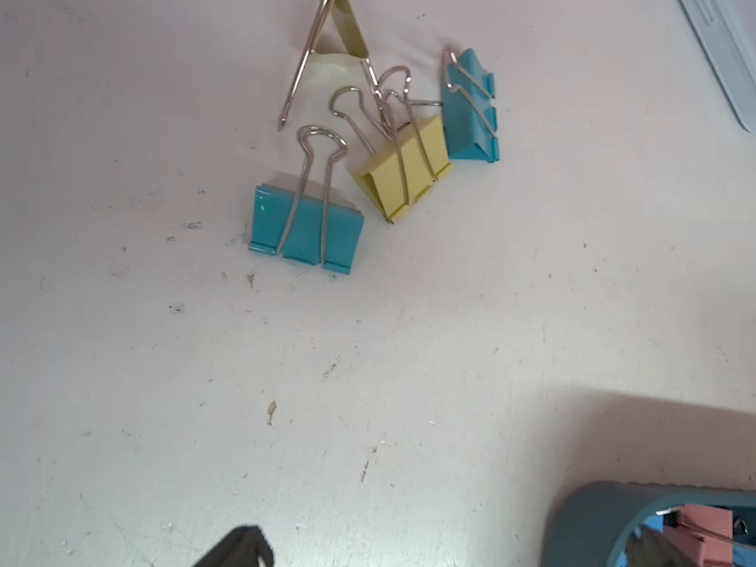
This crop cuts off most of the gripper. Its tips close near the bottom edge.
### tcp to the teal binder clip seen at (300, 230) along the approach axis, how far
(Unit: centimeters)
14 cm

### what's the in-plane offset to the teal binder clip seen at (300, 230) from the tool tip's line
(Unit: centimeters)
7 cm left / 3 cm up

